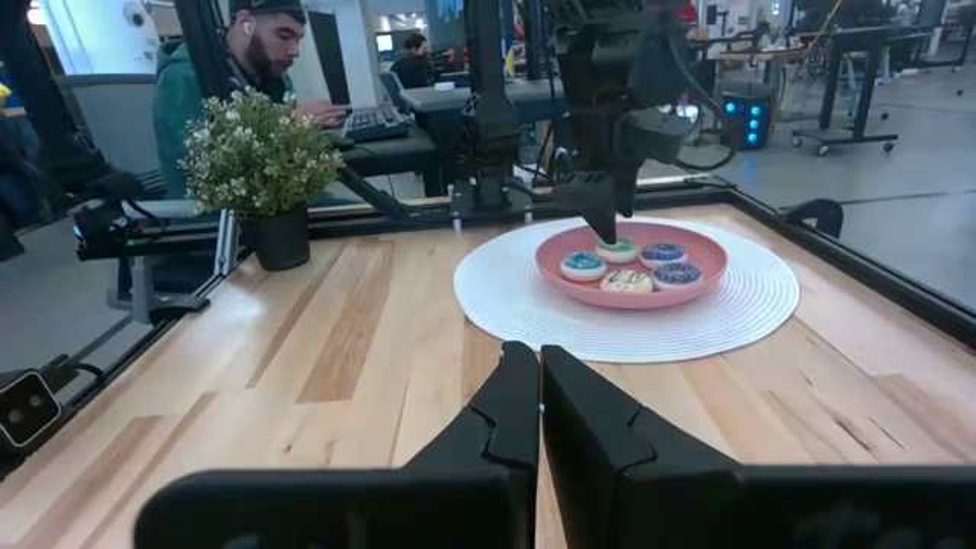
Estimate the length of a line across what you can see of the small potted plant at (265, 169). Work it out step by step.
Real span ≈ 14.4 cm
Opposite edges: (229, 210), (311, 119)
Span in the image = √((311 - 229)² + (210 - 119)²) = 122 px
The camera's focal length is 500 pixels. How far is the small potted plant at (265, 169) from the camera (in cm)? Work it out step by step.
Depth = focal length × real span / span in the image = 500 × 14.4 / 122 = 59.0 cm
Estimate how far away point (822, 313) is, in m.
0.447
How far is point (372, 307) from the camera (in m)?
0.531
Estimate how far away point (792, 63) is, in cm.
359.6
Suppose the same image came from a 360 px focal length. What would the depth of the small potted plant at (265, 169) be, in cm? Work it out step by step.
Depth = focal length × real span / span in the image = 360 × 14.4 / 122 = 42.5 cm
